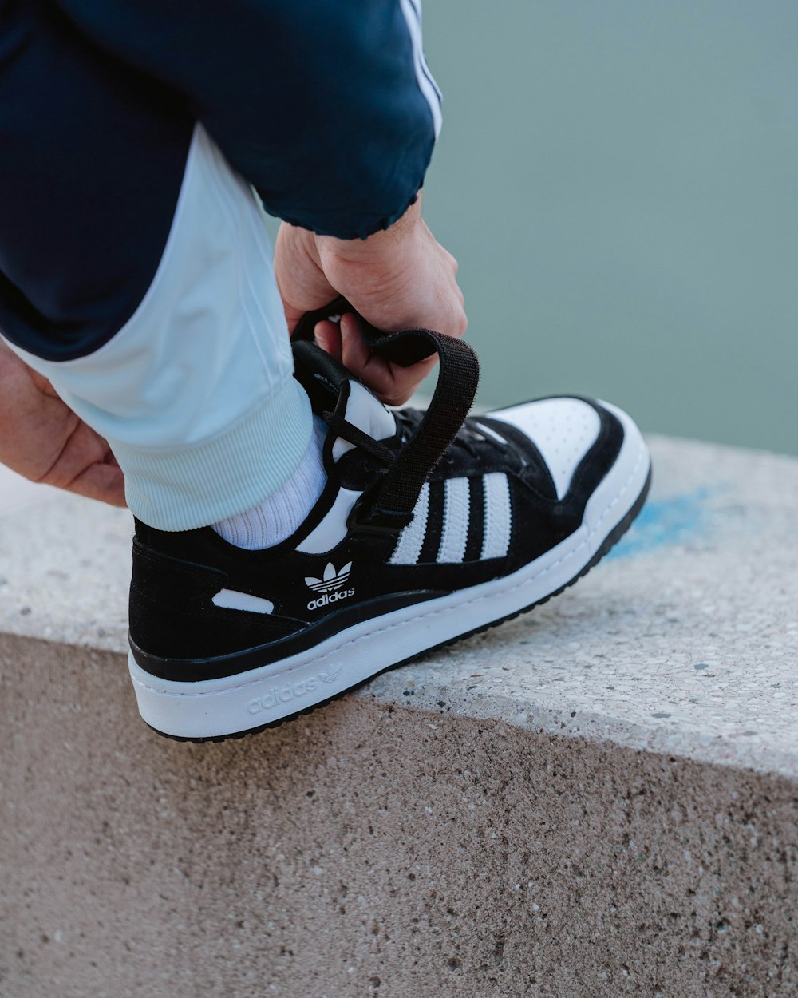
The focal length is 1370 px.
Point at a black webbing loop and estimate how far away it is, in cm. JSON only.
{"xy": [435, 415], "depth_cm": 64.8}
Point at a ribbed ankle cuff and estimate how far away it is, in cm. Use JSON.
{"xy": [219, 466], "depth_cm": 59.7}
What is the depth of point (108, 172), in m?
0.535
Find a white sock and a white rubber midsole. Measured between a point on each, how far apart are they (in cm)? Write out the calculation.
White sock: pixel (282, 503), depth ≈ 64.1 cm
White rubber midsole: pixel (392, 627), depth ≈ 69.5 cm
Difference in the image plane ≈ 8.1 cm
Depth difference = 69.5 - 64.1 = 5.4 cm
Total distance = sqrt(difference in the image plane^2 + depth difference^2) = sqrt(8.1^2 + 5.4^2) = 9.7 cm
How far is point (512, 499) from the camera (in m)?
0.743
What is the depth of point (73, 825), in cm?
75.2
